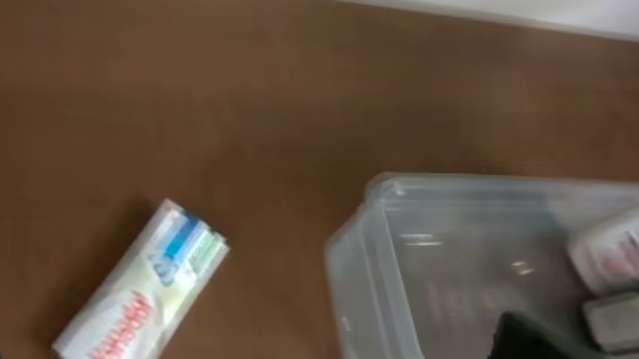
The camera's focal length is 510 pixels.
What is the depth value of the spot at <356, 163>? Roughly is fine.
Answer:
473 millimetres
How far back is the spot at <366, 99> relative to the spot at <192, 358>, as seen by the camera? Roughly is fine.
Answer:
182 millimetres
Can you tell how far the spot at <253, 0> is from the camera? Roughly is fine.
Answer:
519 millimetres
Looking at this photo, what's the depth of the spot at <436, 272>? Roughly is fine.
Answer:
453 millimetres
